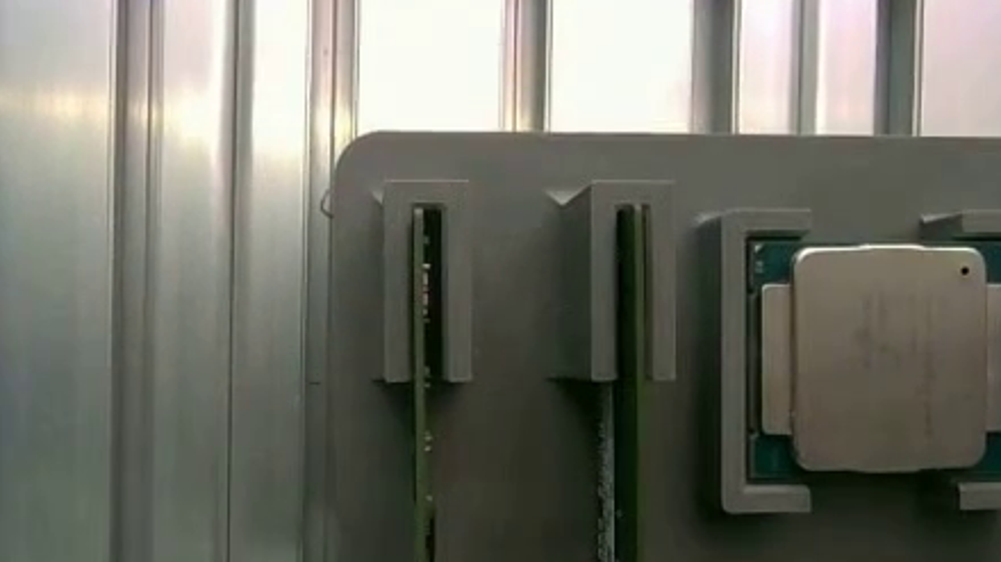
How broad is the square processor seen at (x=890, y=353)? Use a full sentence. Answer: The square processor seen at (x=890, y=353) is roughly 0.039 m across.
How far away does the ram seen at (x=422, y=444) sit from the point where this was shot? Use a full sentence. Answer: The ram seen at (x=422, y=444) lies at roughly 0.158 m from the camera.
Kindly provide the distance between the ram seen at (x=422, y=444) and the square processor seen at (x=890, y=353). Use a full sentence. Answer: distance from the ram seen at (x=422, y=444) to the square processor seen at (x=890, y=353) is roughly 0.091 m
